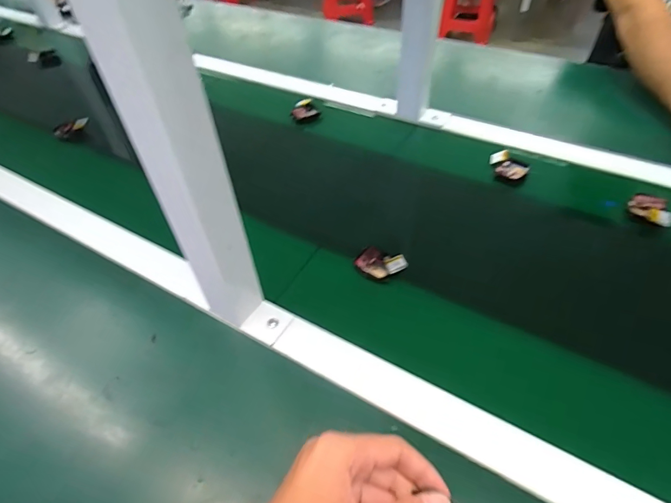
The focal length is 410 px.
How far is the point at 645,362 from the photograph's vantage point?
48.9 cm

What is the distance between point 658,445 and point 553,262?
0.24 m

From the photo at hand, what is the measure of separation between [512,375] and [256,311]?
0.37 meters

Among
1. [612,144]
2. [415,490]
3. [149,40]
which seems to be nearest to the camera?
[149,40]

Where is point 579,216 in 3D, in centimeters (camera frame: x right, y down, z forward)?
(32.9, -4.7, 55.6)

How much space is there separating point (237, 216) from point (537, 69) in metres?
0.80

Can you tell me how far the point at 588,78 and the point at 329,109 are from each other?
0.53 m

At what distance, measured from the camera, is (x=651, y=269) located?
496 millimetres

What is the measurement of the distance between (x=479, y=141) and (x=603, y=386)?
0.38 metres

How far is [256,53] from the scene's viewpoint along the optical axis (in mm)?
892

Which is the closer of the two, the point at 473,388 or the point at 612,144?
the point at 473,388

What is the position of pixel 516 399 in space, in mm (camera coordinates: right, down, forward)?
(247, 202, 565)

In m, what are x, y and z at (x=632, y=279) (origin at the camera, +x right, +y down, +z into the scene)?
(0.368, 0.035, 0.511)

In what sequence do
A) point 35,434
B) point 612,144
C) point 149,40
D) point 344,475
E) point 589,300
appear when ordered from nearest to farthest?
1. point 149,40
2. point 344,475
3. point 35,434
4. point 589,300
5. point 612,144

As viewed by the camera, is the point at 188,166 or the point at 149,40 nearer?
the point at 149,40

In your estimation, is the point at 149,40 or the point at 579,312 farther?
the point at 579,312

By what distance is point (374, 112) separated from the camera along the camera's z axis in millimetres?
683

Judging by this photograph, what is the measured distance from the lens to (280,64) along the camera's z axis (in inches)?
34.62

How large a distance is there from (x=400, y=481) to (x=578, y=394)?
36.4 cm

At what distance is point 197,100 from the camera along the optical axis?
0.866 feet

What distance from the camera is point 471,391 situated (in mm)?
582

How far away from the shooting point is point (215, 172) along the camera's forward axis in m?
0.30

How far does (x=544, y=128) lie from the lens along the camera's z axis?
0.73m
